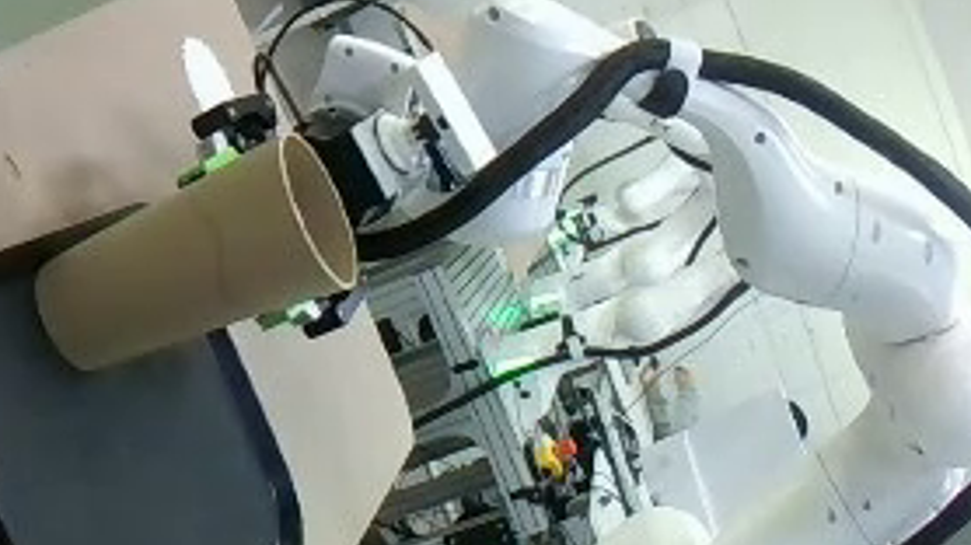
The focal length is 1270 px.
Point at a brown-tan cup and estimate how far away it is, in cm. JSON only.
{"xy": [253, 242], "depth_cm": 60.2}
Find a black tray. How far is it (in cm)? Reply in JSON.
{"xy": [137, 494], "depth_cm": 69.3}
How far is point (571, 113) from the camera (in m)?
0.716
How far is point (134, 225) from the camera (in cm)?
63.8
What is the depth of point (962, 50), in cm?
430.4
